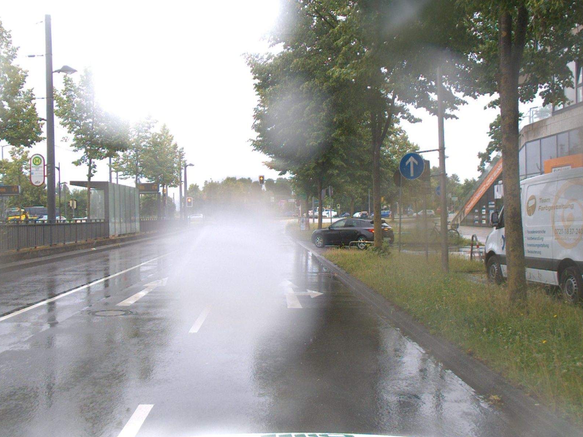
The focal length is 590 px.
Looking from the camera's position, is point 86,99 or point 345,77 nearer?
point 345,77

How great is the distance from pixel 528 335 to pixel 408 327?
7.08ft

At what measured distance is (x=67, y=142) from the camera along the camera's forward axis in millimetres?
27925

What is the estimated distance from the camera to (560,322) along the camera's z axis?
7.30 meters

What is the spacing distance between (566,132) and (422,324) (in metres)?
28.2

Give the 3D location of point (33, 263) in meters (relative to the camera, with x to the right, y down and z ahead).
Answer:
(-8.02, 1.32, 18.15)

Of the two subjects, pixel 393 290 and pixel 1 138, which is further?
pixel 1 138

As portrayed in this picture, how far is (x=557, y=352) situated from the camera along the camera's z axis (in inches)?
224

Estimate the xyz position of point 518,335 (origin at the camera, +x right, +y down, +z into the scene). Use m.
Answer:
(2.47, 1.21, 6.51)

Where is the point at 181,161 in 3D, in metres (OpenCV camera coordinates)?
(-8.94, -4.38, 47.57)

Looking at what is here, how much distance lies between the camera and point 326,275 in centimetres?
1659

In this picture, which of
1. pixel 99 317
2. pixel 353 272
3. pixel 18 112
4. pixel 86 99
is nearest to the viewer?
pixel 99 317

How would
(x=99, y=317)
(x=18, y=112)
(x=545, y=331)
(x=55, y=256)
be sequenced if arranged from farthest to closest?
(x=55, y=256) → (x=18, y=112) → (x=99, y=317) → (x=545, y=331)

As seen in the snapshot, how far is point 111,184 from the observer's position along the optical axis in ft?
96.8

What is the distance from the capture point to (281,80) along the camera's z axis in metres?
17.4

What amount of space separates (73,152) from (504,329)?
23.6 metres

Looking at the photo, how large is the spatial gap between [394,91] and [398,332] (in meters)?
7.56

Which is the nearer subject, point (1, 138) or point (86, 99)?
point (1, 138)

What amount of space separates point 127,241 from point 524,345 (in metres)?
28.1

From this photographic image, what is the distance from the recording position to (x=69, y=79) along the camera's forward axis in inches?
1073

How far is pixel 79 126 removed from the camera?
91.1ft

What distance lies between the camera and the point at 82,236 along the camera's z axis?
2464 centimetres

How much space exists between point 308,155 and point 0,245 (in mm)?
22714
